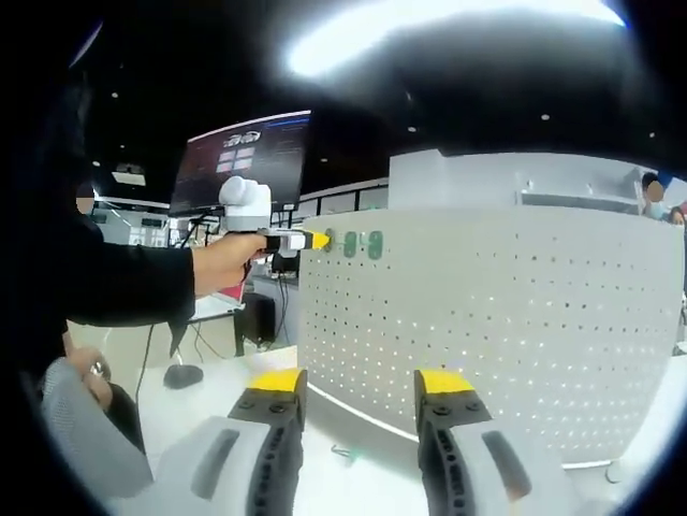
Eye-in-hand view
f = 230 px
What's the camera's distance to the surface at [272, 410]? around 7.0 cm
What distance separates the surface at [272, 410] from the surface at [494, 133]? around 308.3 cm
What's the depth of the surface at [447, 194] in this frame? around 267.1 cm
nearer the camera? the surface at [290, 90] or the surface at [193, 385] the surface at [193, 385]
